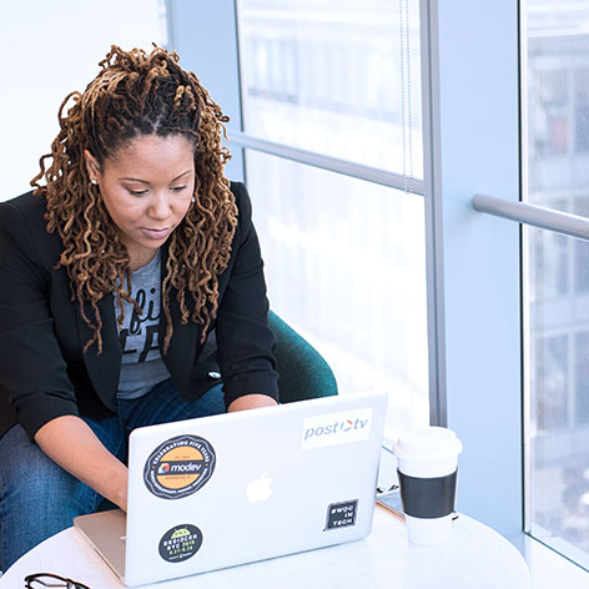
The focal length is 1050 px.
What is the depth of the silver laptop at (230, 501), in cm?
122.9
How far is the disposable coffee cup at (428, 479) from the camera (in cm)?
131.7
